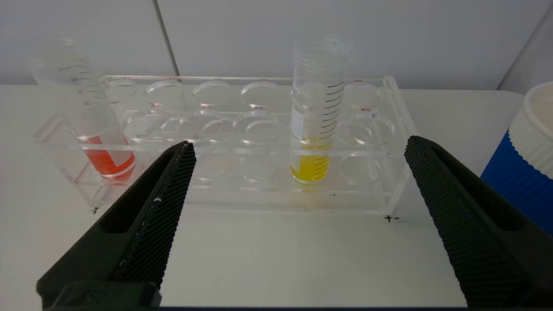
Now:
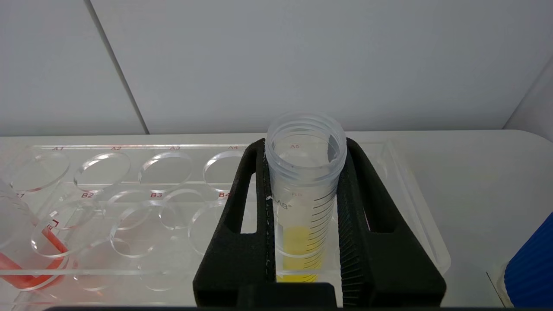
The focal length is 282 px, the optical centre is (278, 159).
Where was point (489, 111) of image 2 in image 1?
[485, 72]
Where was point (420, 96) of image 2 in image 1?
[424, 53]
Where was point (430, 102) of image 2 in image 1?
[433, 60]
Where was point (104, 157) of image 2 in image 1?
[162, 85]
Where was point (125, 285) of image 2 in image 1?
hidden
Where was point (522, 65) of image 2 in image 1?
[515, 30]
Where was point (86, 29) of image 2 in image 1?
out of view
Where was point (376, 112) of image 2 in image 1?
[385, 66]
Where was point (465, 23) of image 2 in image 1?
out of view
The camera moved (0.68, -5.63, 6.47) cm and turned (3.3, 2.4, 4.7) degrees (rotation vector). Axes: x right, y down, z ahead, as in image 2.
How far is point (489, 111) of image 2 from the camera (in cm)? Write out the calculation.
Match in image 1: (485, 72)
Lens distortion: small
Without the rotation = (485, 72) rotated by (-3.3, -2.4, -4.7) degrees = (457, 76)
Shift in y = 76 - 111 = -35 px
Pixels from centre = 76 - 159 = -83 px
Depth = (focal length * move down - pixels from centre * move ahead) / shift = (282 * (-5.63) - (-83) * 6.47) / (-35) = (-1587.66 - (-537.01)) / (-35) = -1050.65 / (-35) = 30.0 cm
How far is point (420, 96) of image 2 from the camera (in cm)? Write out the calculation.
Match in image 1: (424, 53)
Lens distortion: small
Without the rotation = (424, 53) rotated by (-3.3, -2.4, -4.7) degrees = (398, 62)
Shift in y = 62 - 96 = -34 px
Pixels from centre = 62 - 159 = -97 px
Depth = (focal length * move down - pixels from centre * move ahead) / shift = (282 * (-5.63) - (-97) * 6.47) / (-34) = (-1587.66 - (-627.59)) / (-34) = -960.07 / (-34) = 28.2 cm
